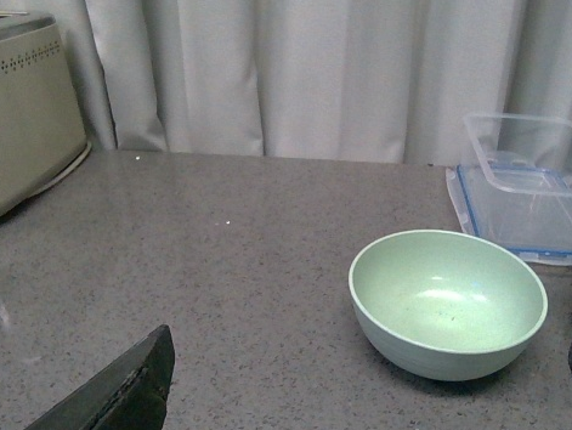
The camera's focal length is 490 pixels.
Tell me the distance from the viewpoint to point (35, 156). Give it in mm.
586 millimetres
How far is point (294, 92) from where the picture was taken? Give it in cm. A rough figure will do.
63 centimetres
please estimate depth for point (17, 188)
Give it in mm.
556 millimetres
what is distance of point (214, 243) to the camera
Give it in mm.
495 millimetres
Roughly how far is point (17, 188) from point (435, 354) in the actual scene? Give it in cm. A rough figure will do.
49 centimetres
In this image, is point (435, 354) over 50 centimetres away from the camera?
no
